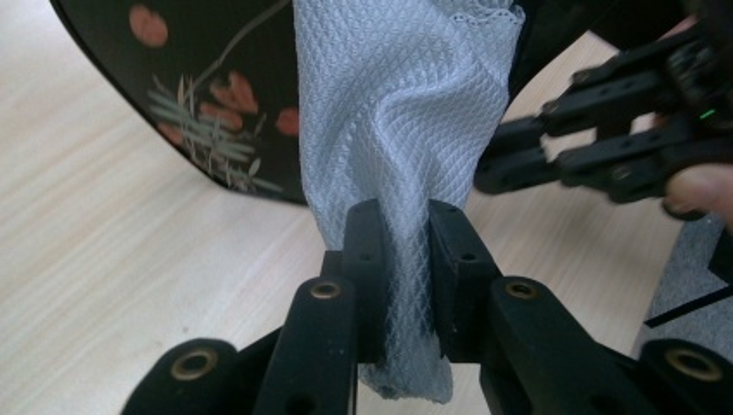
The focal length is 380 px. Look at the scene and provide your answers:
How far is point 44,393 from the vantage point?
19.8cm

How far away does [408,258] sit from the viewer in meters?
0.093

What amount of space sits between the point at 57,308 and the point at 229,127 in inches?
5.76

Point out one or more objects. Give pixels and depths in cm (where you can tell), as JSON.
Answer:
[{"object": "case", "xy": [199, 104], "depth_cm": 17.9}, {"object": "pale grey mesh cloth", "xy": [407, 156]}]

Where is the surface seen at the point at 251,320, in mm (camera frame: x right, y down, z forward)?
(-70, 68, 226)

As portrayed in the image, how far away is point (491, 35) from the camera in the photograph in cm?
9.9

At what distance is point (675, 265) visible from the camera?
1045mm

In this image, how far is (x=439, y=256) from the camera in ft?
0.276

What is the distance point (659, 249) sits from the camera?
0.944 ft

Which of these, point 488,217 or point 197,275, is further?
point 488,217

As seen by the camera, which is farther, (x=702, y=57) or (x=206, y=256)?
(x=206, y=256)

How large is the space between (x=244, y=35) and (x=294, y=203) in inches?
4.95

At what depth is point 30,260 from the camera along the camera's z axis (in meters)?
0.218

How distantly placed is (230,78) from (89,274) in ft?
0.504

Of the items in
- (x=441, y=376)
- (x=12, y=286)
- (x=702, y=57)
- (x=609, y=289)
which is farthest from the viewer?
(x=609, y=289)

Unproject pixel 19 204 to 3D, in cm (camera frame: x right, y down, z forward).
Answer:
(-21.2, -0.2, 22.8)

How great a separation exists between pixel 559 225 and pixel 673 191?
0.132 meters

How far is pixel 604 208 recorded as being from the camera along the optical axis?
0.294 metres
